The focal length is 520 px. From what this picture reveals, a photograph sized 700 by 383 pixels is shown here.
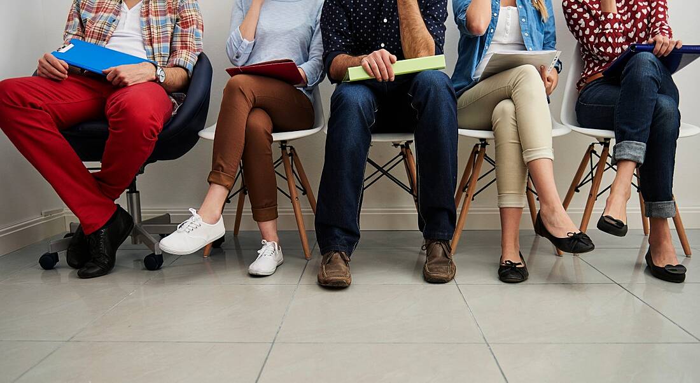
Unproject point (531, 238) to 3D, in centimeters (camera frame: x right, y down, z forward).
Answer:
(74, 19, 214)

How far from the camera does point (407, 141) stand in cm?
192

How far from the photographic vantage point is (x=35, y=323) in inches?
50.1

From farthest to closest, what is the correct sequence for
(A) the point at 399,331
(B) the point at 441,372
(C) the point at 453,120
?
(C) the point at 453,120 > (A) the point at 399,331 > (B) the point at 441,372

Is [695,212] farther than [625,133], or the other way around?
[695,212]

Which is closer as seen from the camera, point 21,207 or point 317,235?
point 317,235

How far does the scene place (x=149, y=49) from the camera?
74.8 inches

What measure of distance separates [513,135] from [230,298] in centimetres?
95

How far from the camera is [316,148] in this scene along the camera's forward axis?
2393 mm

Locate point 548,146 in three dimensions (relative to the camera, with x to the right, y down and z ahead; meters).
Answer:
(0.58, -0.13, 1.52)

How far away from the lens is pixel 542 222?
4.99ft

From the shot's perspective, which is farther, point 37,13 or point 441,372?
point 37,13

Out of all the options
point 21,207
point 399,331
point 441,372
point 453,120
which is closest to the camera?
point 441,372

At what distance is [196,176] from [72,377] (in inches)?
60.0

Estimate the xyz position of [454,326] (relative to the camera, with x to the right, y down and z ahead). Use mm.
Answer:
(241, 310, 1203)

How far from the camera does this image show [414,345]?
110 cm

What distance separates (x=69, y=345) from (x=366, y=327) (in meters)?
0.65

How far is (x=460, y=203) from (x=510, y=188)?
2.72ft

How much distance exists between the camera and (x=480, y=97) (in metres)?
1.72

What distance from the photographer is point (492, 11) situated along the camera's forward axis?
6.26 ft

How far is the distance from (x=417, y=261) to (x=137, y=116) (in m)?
1.01

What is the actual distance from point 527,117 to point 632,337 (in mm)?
682

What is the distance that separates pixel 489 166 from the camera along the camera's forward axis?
2.37 metres
